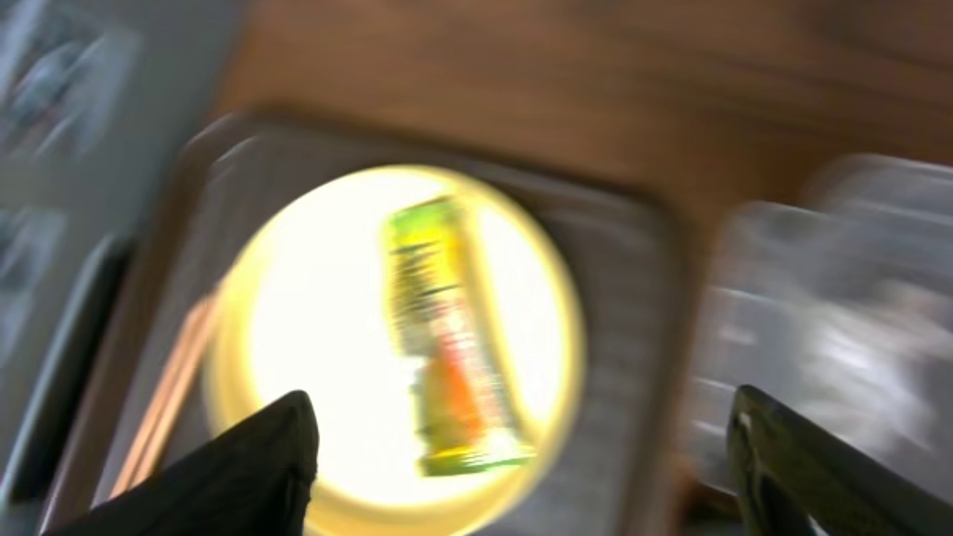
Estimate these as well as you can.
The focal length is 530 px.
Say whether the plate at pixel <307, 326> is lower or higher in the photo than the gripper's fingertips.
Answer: higher
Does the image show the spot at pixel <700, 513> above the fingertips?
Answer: nope
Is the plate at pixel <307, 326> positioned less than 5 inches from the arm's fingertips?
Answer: nope
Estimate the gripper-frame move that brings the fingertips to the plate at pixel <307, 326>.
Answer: left by 4.4 inches, down by 3.5 inches, forward by 6.6 inches
